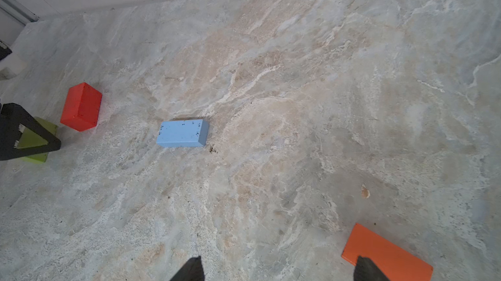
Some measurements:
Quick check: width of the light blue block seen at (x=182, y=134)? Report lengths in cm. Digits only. 3
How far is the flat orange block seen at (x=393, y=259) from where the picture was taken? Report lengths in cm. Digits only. 17
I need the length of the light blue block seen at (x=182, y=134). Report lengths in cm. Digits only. 6
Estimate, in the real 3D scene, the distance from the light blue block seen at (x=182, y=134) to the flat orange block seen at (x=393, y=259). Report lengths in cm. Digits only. 25
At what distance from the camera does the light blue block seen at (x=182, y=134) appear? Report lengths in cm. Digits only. 27
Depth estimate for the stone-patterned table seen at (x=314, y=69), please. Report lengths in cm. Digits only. 27
